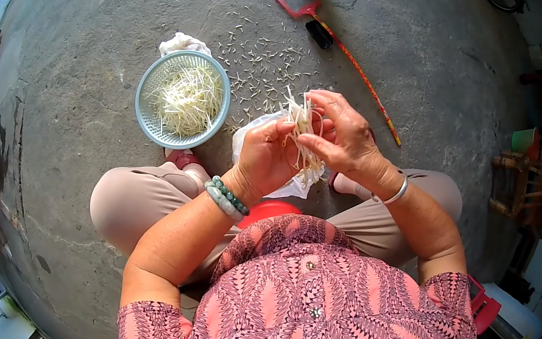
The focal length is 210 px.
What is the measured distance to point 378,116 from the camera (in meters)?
0.71

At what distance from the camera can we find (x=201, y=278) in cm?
32.8

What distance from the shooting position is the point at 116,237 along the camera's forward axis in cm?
23.0

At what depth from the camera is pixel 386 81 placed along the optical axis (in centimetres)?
68.8

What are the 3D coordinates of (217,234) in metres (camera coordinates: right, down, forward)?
(-0.069, 0.087, 0.267)

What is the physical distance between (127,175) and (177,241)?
125mm

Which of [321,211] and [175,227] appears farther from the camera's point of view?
[321,211]

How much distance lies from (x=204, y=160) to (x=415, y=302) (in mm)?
664

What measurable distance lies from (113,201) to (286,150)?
254mm

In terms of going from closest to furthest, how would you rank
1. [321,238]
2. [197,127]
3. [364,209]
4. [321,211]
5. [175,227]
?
[175,227] < [321,238] < [364,209] < [197,127] < [321,211]

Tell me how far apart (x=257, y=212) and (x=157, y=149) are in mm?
401

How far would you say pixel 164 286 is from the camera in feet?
0.69

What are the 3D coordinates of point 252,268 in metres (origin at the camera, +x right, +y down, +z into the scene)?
(-0.022, 0.121, 0.243)

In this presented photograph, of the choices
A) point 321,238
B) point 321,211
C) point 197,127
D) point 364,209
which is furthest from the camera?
point 321,211

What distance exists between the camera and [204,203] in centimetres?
25.8

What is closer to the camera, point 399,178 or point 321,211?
point 399,178

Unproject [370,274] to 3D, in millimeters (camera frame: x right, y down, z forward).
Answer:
(126, 134, 226)

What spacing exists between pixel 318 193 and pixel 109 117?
83.6 centimetres

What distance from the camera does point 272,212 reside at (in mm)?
666

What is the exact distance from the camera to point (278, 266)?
248 mm

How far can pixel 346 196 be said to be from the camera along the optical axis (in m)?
0.74

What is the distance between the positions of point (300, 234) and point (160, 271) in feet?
0.74
